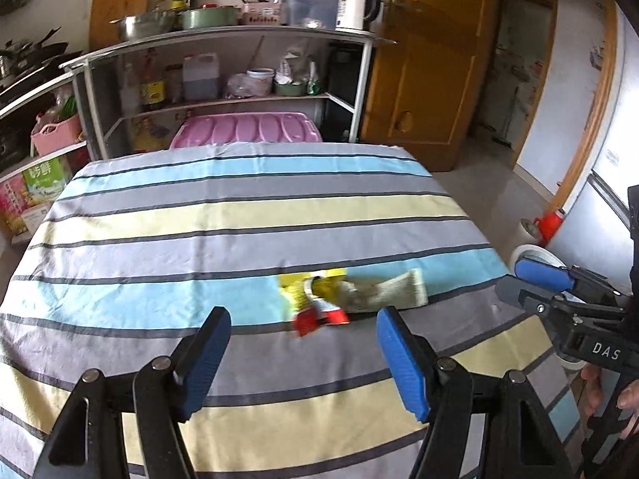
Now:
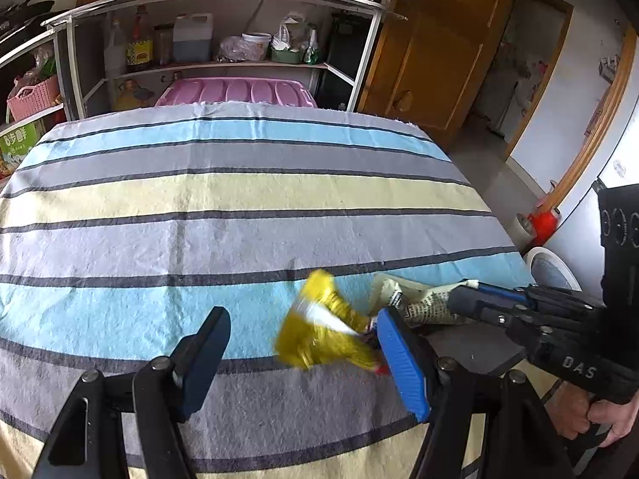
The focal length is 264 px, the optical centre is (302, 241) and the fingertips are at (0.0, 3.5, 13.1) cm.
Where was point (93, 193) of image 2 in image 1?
[131, 218]
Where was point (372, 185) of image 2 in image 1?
[351, 203]
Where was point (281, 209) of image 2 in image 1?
[275, 226]
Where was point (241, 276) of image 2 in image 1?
[246, 272]
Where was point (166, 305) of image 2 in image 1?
[191, 292]
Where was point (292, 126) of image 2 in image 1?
[288, 160]
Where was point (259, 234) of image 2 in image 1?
[259, 244]
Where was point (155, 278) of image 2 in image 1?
[184, 275]
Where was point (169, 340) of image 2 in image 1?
[193, 314]
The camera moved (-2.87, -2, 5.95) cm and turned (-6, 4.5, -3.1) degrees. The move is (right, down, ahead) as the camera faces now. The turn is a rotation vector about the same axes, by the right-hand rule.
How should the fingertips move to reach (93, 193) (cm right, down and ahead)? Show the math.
Same point in image 1: (131, 218)
Lens distortion: too large to triangulate
Depth by eye ~ 16.7 cm
Right of the camera ~ -17.5 cm
Down from the camera ~ -4.1 cm
Offset = (right, down, depth) - fingertips = (-17.5, -4.1, 16.7) - (0.0, 3.5, 13.1) = (-17.5, -7.6, 3.6) cm
Between the fingers? no
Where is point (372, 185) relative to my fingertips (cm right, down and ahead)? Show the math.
Same point in image 1: (351, 203)
Lens distortion: small
With the camera's turn undone = (351, 203) rotated by (6, -4.5, 3.1) degrees = (333, 177)
Shift in x = 333 - 372 = -39 px
Pixels from centre = 333 - 302 = 31 px
Depth = (focal length * move right - pixels from centre * move ahead) / shift = (264 * (-2.87) - 31 * 5.95) / (-39) = (-757.68 - 184.45) / (-39) = -942.13 / (-39) = 24.2 cm
Right of the camera ~ 6.7 cm
Down from the camera ~ -5.4 cm
Offset = (right, down, depth) - fingertips = (6.7, -5.4, 24.2) - (0.0, 3.5, 13.1) = (6.7, -8.9, 11.1) cm
Between the fingers? no
